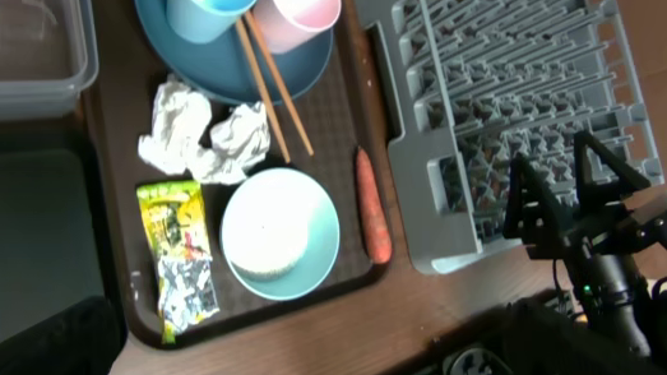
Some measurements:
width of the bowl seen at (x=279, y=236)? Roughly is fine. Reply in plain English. I'd estimate 0.12 metres.
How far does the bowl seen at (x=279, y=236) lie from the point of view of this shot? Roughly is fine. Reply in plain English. I'd say 0.42 metres.
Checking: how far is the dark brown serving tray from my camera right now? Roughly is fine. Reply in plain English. The depth is 0.39 metres.
